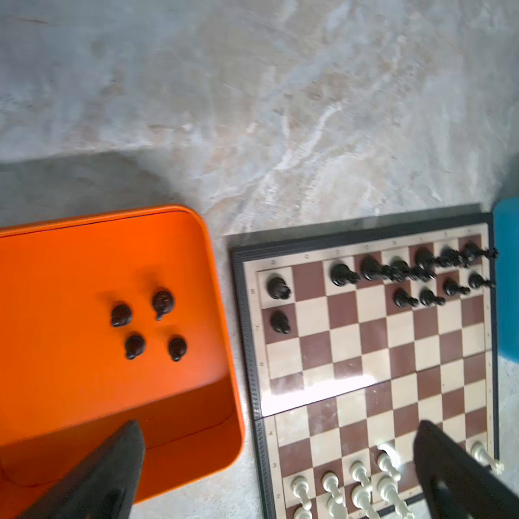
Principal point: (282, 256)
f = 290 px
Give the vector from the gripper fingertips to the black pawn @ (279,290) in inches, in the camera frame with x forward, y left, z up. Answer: [5.5, -0.1, 1.3]
